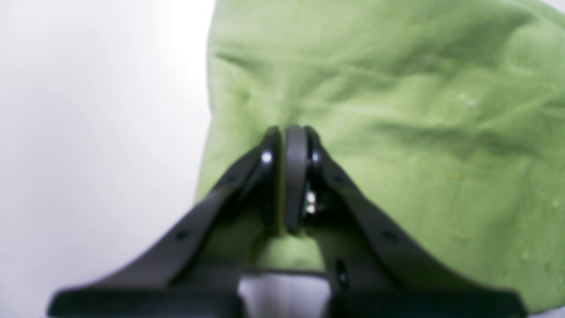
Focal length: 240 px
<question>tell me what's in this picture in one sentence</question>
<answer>a dark gripper is over a piece of wrinkled green cloth lying on a plain white surface.</answer>
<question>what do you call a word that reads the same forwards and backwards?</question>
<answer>it's called a palindrome.</answer>
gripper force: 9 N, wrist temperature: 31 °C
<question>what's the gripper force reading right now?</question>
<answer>the gripper force is reading 9 N.</answer>
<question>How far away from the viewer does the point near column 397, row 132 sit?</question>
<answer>12.4 centimetres.</answer>
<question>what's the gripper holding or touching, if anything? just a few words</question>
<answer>looks like the green cloth</answer>
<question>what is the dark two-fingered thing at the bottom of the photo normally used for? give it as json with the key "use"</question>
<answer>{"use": "gripping and picking up objects"}</answer>
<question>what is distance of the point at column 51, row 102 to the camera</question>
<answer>11.6 centimetres.</answer>
